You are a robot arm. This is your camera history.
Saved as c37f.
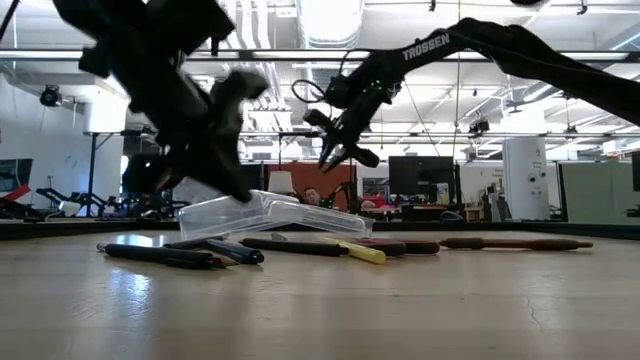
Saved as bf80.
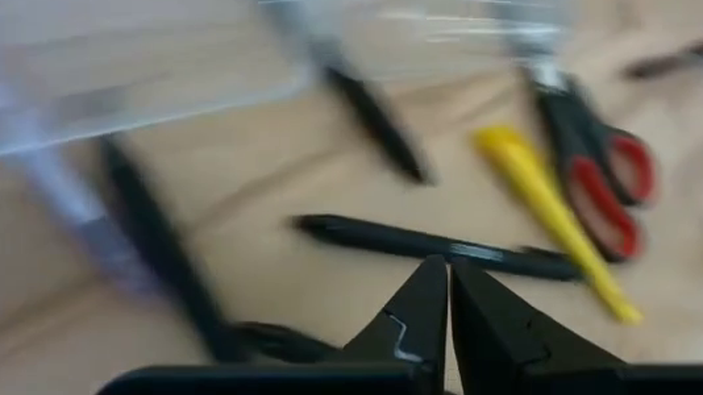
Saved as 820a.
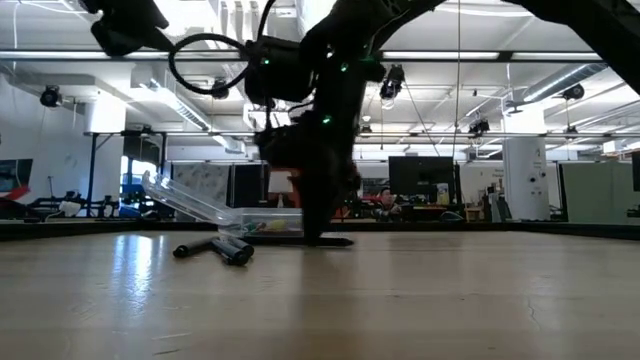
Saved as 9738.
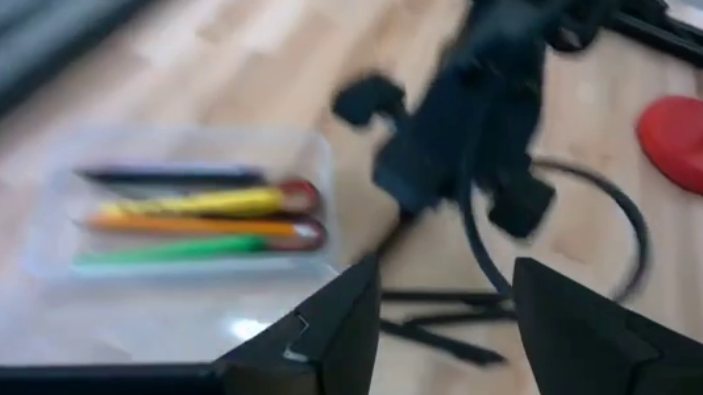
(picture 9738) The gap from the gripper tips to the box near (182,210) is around 34.2 centimetres.
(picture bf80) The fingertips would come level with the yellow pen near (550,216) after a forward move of 12.1 centimetres.
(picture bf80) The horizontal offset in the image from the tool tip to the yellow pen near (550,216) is 6.7 centimetres right.
